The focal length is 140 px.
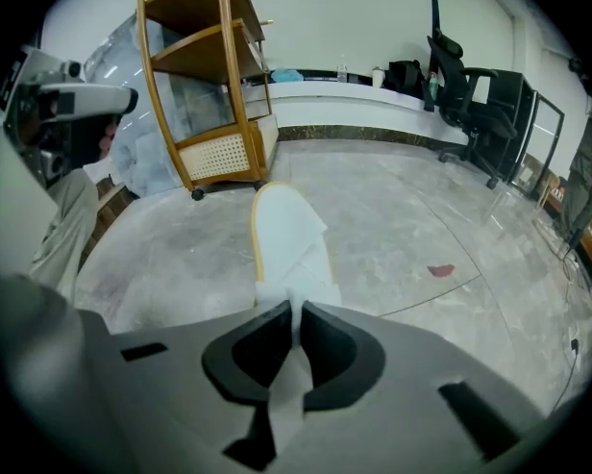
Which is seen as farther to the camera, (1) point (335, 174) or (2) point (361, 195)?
(1) point (335, 174)

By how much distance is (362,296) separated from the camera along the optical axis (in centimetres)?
20.6

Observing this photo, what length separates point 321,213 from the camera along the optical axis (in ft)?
1.12

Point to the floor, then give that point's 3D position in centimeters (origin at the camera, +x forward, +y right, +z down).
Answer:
[411,220], at (30.9, 29.8, -3.9)

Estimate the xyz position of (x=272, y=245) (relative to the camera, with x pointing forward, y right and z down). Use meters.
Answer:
(0.124, -0.021, 0.008)

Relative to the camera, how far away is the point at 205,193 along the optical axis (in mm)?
462

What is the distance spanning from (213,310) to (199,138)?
0.43m

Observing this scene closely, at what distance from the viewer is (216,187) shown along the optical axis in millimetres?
483

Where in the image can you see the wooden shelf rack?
(212,105)

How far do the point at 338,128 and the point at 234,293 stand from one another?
1.17 metres

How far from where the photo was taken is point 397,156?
2.191ft

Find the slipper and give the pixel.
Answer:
(285, 235)

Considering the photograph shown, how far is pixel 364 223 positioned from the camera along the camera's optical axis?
31.2 cm

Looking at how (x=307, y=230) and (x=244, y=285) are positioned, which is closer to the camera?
(x=307, y=230)

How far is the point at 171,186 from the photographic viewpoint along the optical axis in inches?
20.96

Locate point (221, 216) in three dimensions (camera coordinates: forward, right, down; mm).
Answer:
(361, -203, -54)

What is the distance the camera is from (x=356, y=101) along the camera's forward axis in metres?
0.71

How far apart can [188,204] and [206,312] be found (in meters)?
0.40

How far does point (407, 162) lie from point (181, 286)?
3.349 feet

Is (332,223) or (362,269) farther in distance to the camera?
(332,223)
